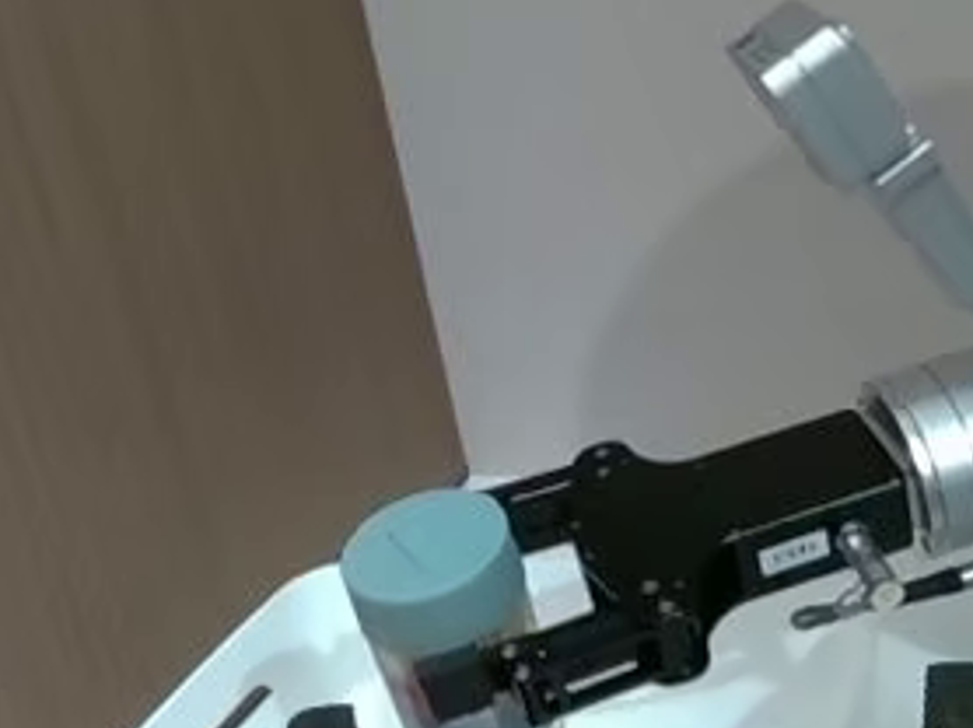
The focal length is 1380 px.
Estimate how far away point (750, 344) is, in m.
0.90
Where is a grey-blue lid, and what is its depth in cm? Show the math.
Position in the image: (428, 568)
Opposite edges: (351, 601), (512, 542)
Size in pixels = √((512 − 351)² + (601 − 542)²) = 171 px
Real size ≈ 4.7 cm
Distance from the camera = focal length × real size ÷ size in pixels = 1380 × 4.7 ÷ 171 = 37.9 cm
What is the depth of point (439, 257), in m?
0.96
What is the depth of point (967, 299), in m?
0.39
